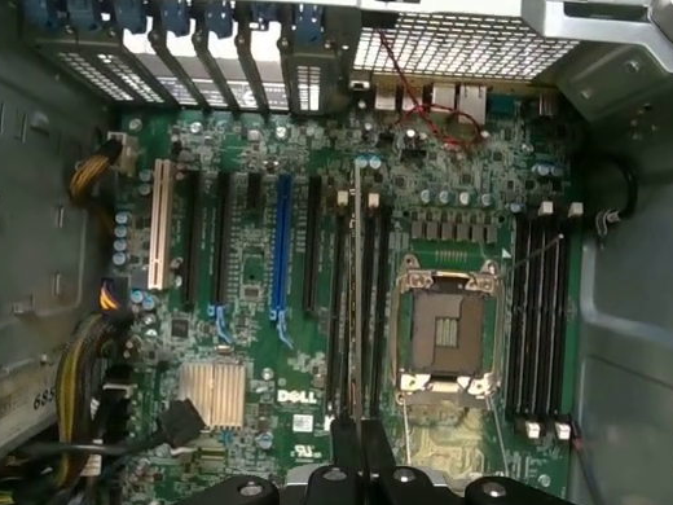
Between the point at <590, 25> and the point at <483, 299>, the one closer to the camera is the point at <590, 25>.
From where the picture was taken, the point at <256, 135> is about 34.7cm away.
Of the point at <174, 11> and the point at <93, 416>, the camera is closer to the point at <174, 11>.
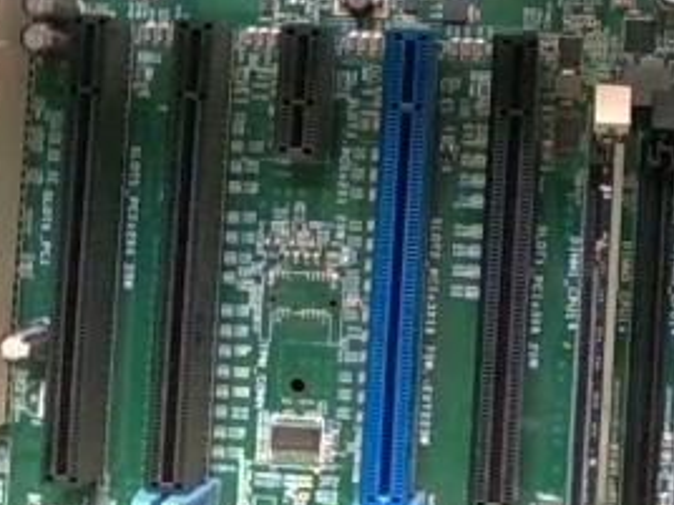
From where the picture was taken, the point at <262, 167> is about 20.2cm away.
